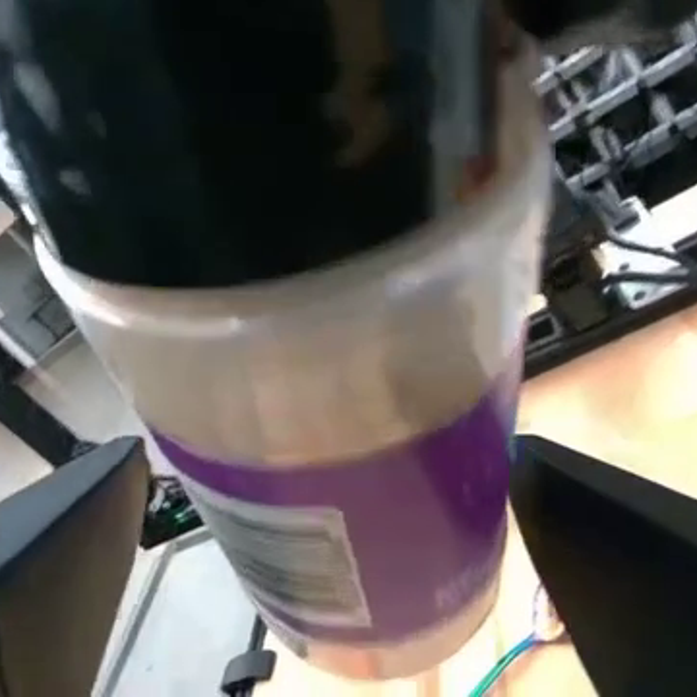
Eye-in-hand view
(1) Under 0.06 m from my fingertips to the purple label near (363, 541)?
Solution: yes
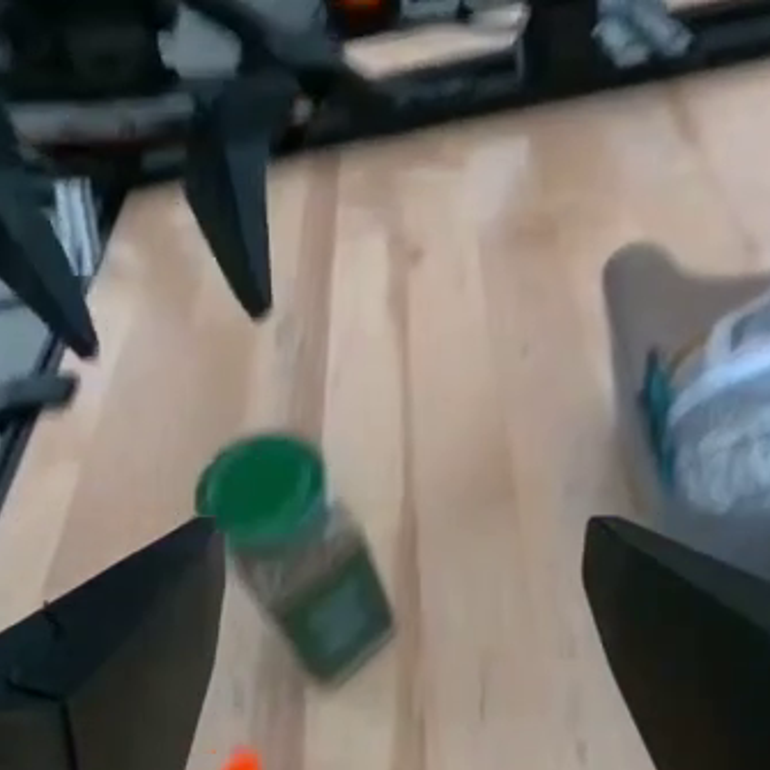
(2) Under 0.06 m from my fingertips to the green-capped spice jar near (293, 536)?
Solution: no
